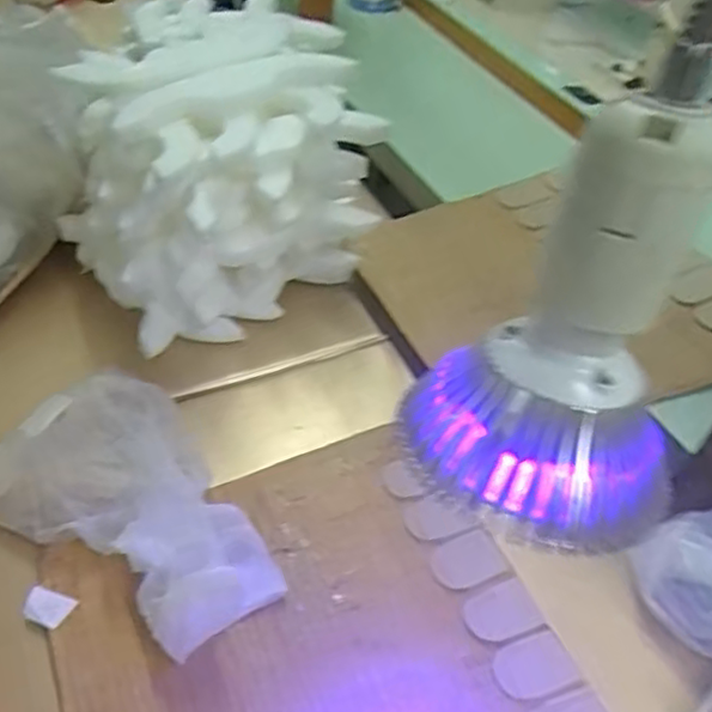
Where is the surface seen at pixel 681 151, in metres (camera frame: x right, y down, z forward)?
(0.078, -0.050, 0.192)

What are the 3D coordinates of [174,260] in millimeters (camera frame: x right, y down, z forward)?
(-140, -73, 556)

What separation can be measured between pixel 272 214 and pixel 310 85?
11.7cm

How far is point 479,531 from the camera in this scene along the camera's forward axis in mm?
505

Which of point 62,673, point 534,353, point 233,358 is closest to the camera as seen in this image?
point 534,353

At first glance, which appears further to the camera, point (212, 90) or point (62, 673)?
point (212, 90)

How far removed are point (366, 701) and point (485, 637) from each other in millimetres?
83

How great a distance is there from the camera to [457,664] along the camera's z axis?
1.452 ft

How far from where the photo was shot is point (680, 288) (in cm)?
62.1

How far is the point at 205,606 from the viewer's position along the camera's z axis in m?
0.391

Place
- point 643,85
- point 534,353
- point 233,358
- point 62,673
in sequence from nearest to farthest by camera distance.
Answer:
1. point 534,353
2. point 62,673
3. point 233,358
4. point 643,85

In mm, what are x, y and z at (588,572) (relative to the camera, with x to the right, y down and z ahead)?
(149, 142, 498)

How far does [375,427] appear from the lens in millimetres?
553

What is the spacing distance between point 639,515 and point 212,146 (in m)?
0.409

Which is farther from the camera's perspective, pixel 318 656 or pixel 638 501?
pixel 318 656

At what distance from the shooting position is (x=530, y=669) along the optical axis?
1.452 ft

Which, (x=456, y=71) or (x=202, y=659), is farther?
(x=456, y=71)

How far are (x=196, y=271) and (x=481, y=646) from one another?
336mm

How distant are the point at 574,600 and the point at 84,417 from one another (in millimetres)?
346

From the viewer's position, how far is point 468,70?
100.7 centimetres

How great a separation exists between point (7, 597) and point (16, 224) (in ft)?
1.032

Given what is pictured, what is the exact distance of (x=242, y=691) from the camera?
0.420m

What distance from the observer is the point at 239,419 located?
0.568 m
